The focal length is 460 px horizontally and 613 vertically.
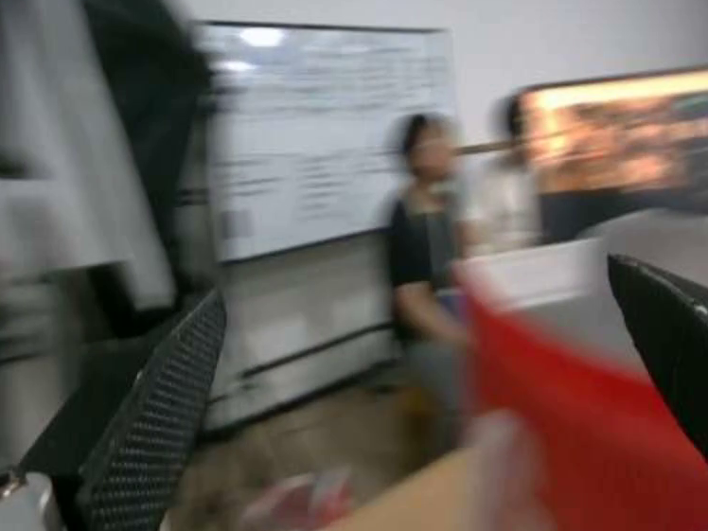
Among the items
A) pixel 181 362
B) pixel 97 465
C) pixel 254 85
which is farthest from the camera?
pixel 254 85

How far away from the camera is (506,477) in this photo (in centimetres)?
29.6

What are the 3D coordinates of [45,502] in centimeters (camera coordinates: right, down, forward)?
(-4.5, 2.6, 6.9)

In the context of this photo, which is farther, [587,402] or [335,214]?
[335,214]

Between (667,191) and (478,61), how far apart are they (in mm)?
1751

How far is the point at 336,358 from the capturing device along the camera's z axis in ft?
8.968

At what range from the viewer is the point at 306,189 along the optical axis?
2449 mm

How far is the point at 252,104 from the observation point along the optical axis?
2.313 meters

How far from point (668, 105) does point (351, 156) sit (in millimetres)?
1593

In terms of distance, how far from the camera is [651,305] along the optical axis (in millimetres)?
95

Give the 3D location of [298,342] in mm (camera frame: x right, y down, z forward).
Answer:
(-316, 330, 2670)

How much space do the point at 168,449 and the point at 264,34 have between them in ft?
7.982

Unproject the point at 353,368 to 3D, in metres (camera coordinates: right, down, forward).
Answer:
(-0.001, 0.464, 2.777)

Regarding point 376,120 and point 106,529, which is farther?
point 376,120

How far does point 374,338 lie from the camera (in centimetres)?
282.8

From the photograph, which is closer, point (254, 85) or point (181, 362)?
point (181, 362)

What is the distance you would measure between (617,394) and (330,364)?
255.4 centimetres

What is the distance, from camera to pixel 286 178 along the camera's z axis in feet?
7.879

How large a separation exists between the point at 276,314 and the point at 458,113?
141.4 centimetres

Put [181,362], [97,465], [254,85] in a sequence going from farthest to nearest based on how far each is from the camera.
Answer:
[254,85] > [181,362] > [97,465]

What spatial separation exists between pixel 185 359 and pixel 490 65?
3.027 metres

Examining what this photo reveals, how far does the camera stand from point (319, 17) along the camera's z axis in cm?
243.4

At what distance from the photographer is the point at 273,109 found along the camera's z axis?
2.353 meters
